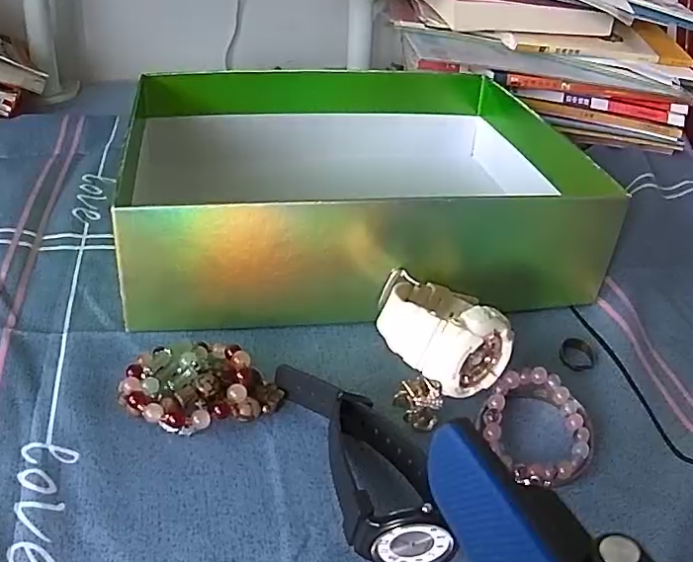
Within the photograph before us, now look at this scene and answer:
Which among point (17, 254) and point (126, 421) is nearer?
point (126, 421)

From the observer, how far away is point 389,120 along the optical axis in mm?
459

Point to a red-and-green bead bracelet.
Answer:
(198, 386)

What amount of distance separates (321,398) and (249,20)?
1.726ft

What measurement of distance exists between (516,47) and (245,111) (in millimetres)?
230

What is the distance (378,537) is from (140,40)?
60.8 cm

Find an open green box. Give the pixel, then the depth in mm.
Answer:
(361, 255), 287 mm

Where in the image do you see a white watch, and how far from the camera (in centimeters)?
(450, 333), 25.0 centimeters

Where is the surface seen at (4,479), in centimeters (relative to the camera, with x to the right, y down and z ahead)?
(-13.1, 8.3, 20.5)

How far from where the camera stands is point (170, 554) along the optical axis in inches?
7.75

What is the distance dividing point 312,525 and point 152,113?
1.050 ft

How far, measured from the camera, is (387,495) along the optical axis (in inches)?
9.15

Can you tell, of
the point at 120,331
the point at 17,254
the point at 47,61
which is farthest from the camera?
the point at 47,61

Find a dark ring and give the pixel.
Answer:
[575,354]

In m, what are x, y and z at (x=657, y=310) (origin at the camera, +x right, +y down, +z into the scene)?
(0.199, 0.020, 0.347)

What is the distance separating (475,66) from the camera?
480 millimetres

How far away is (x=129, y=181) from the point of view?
298mm

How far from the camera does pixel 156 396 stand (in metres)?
0.24

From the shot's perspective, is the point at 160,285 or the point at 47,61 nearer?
the point at 160,285

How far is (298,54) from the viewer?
68.1 centimetres

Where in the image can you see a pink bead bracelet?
[543,429]

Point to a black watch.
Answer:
(380, 493)

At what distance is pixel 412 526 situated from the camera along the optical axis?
0.19 meters
